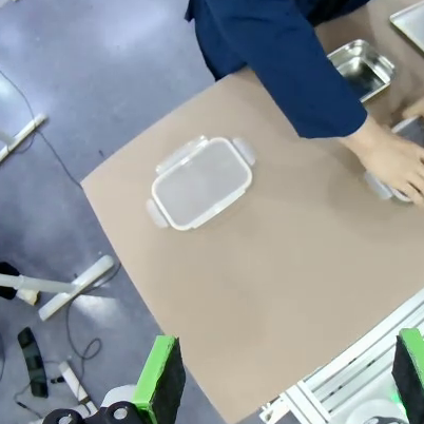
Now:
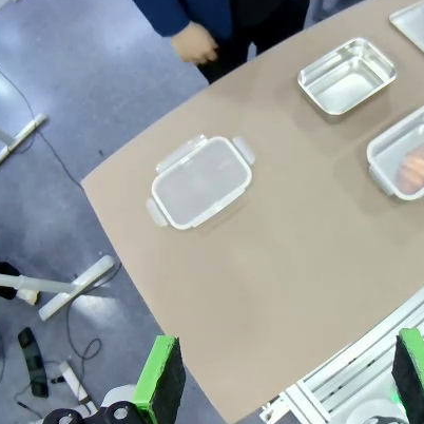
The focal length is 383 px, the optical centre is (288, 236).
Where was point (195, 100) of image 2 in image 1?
[196, 101]
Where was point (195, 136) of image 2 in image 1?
[196, 137]
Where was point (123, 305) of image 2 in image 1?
[123, 305]
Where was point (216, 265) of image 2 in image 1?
[217, 265]
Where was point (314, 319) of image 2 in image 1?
[315, 319]
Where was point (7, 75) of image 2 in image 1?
[7, 75]
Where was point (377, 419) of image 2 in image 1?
[377, 419]
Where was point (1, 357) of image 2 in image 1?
[1, 357]
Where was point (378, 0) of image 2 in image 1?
[378, 1]
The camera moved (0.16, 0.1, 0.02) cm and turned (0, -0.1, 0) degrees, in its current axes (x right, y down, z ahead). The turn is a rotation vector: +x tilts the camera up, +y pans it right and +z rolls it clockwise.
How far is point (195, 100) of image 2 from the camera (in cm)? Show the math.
Same point in image 1: (196, 101)
Lens distortion: too large to triangulate
Estimated depth ≈ 77.4 cm
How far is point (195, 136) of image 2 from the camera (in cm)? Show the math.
Same point in image 1: (196, 137)
Lens distortion: too large to triangulate
Estimated depth ≈ 75.9 cm
